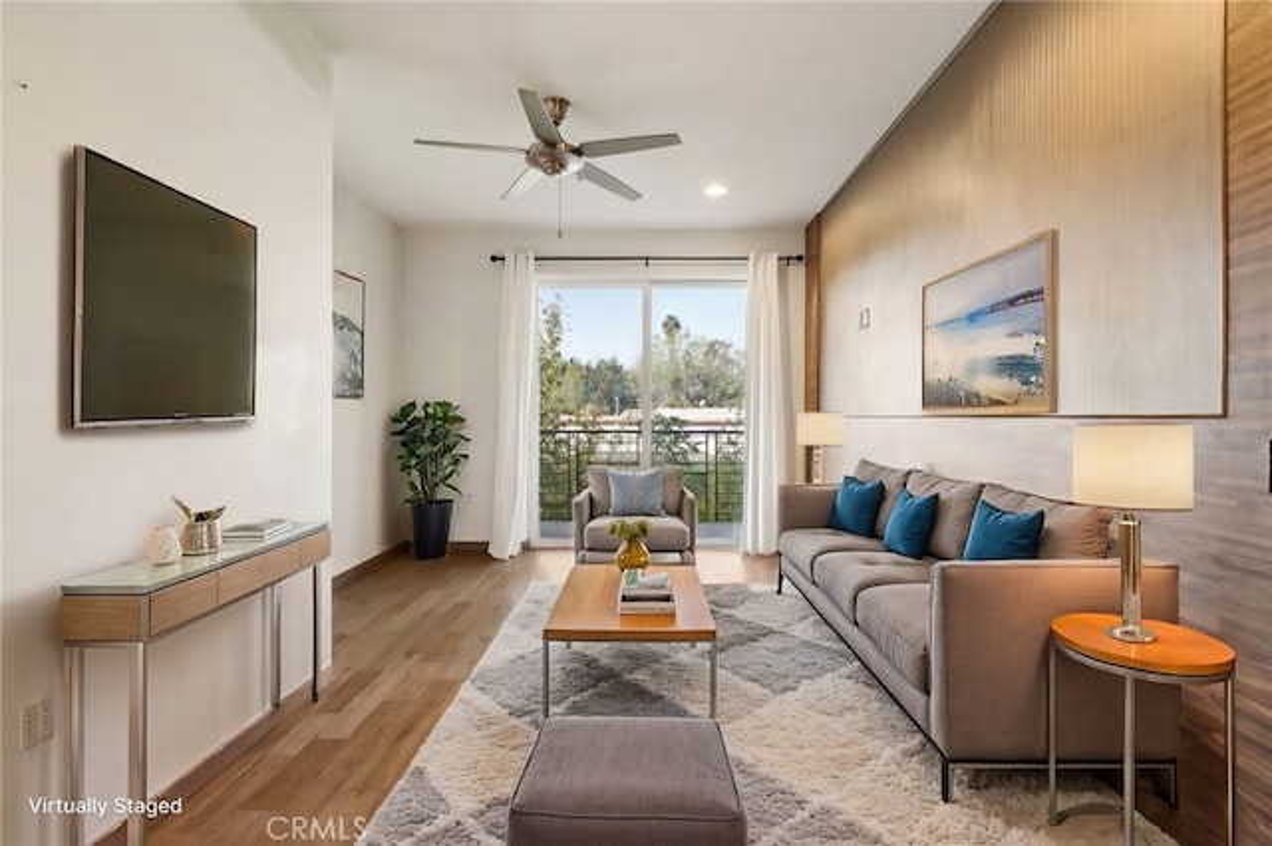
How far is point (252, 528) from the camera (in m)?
2.38
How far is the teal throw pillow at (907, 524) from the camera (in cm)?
327.3
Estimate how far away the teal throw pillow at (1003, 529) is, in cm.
244.7
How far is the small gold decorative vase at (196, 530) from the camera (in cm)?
209.8
